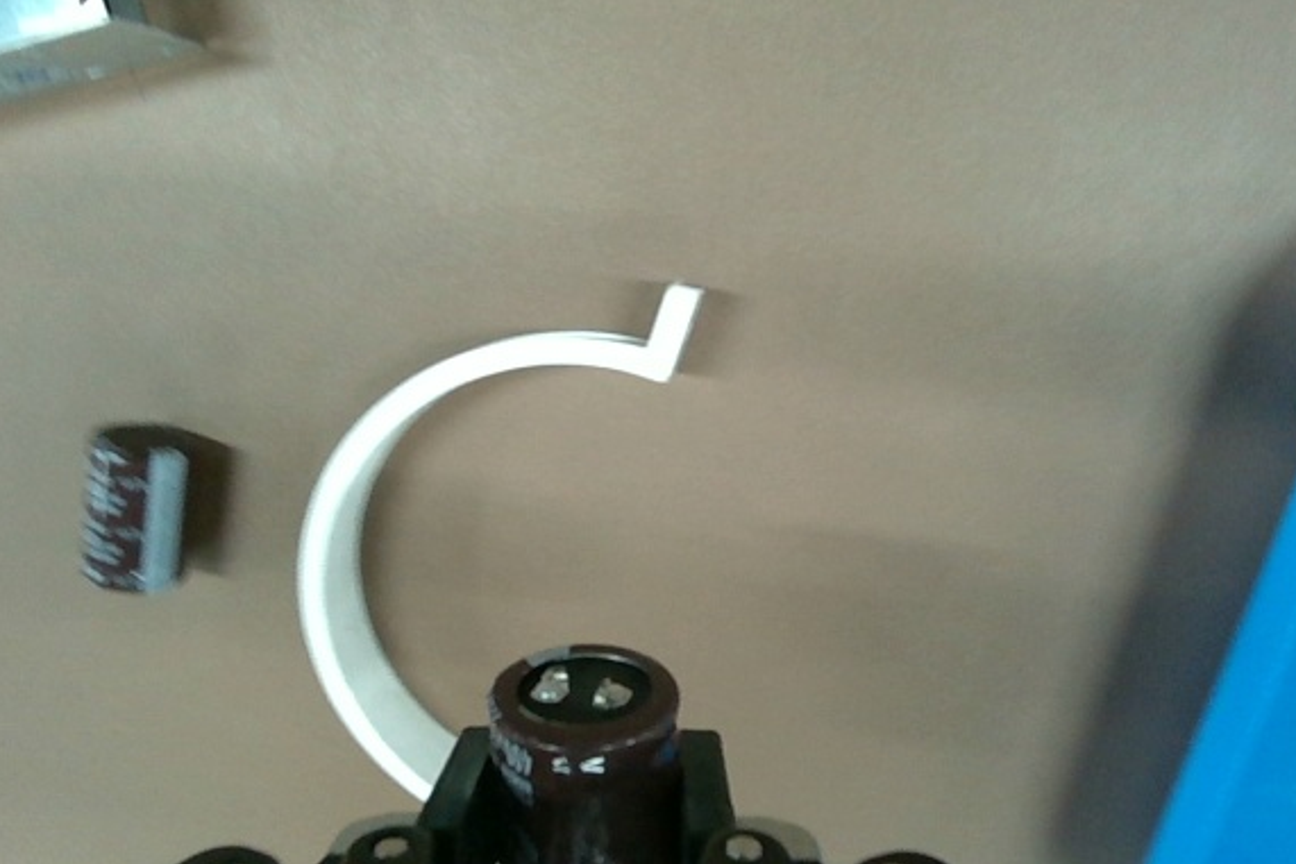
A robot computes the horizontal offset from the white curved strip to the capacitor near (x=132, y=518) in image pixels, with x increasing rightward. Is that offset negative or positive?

negative

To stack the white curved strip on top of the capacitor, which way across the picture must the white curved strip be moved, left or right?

left

